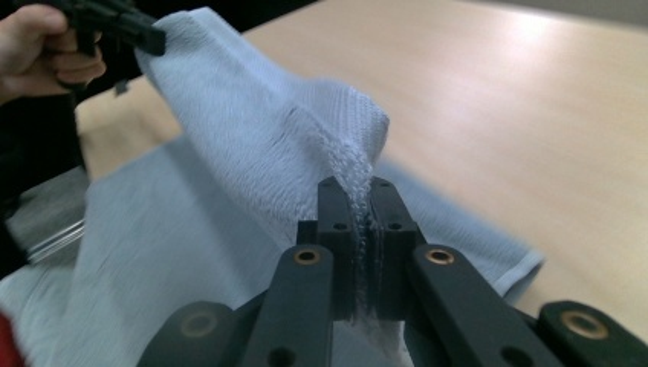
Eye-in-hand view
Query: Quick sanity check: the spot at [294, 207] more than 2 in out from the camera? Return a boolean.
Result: true
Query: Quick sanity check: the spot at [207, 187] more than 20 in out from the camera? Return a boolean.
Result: false
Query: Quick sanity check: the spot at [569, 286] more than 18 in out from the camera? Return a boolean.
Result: false
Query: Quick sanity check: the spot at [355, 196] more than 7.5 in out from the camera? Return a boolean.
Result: false
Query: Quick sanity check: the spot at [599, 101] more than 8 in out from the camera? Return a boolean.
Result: true
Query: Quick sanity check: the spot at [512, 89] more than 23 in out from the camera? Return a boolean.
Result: false
